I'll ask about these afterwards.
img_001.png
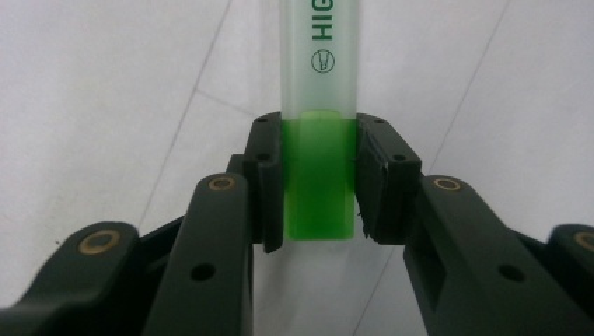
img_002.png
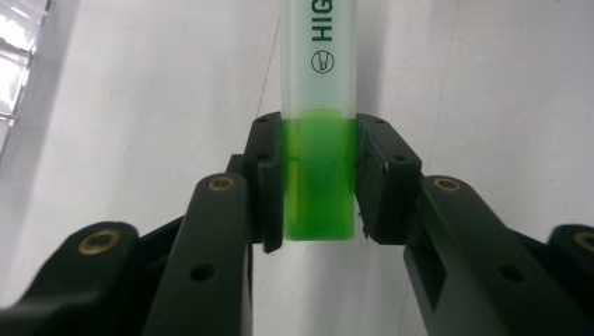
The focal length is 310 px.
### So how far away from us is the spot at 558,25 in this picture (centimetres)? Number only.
15.2

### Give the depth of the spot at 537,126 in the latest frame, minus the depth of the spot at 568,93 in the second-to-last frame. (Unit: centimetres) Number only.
3.8

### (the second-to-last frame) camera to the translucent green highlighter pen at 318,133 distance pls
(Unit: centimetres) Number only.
9.1

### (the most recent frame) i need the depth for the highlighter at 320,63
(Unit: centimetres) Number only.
8.8

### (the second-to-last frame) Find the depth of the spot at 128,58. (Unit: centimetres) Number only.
11.0

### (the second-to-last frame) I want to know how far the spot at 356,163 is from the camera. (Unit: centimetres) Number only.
9.5

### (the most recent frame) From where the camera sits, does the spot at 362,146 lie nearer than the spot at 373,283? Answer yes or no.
Yes

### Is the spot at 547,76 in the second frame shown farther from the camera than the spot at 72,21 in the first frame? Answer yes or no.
Yes

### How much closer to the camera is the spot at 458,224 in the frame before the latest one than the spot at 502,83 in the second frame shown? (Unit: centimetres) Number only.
8.9

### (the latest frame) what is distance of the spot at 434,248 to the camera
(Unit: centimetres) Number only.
7.2

